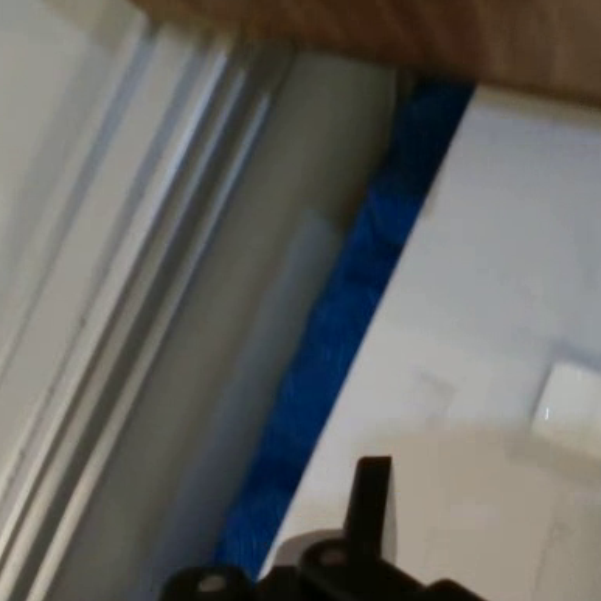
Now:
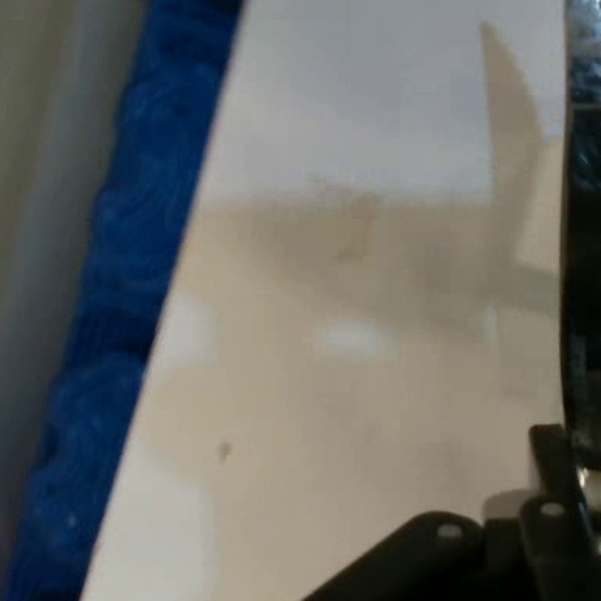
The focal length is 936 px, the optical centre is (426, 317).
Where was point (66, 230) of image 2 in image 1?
[258, 395]
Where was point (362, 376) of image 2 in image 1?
[432, 495]
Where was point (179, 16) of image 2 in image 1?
[361, 255]
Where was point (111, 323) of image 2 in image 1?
[278, 466]
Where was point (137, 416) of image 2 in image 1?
[292, 506]
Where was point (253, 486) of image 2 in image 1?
hidden
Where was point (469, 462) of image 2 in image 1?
[493, 560]
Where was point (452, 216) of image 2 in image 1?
[498, 400]
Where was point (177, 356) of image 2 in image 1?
[322, 470]
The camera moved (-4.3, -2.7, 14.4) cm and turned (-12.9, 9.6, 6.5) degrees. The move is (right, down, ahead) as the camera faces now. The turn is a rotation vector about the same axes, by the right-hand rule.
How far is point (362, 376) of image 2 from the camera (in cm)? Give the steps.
In image 1: (432, 495)
Lens distortion: small
Corrected for the turn = (432, 495) rotated by (12.9, -9.6, -6.5) degrees = (283, 290)
Disparity in y = 290 − 376 = -86 px
Pixels from centre = 290 − 317 = -27 px
Depth = (focal length × move down − pixels from centre × move ahead) ÷ disparity = (936 × (-2.7) − (-27) × 14.4) ÷ (-86) = (-2527.2 − (-388.8)) ÷ (-86) = -2138.4 ÷ (-86) = 24.9 cm
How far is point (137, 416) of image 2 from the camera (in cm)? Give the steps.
In image 1: (292, 506)
Lens distortion: small
Corrected for the turn = (292, 506) rotated by (12.9, -9.6, -6.5) degrees = (142, 319)
Disparity in y = 319 − 416 = -97 px
Pixels from centre = 319 − 317 = 2 px
Depth = (focal length × move down − pixels from centre × move ahead) ÷ disparity = (936 × (-2.7) − 2 × 14.4) ÷ (-97) = (-2527.2 − 28.8) ÷ (-97) = -2556 ÷ (-97) = 26.4 cm
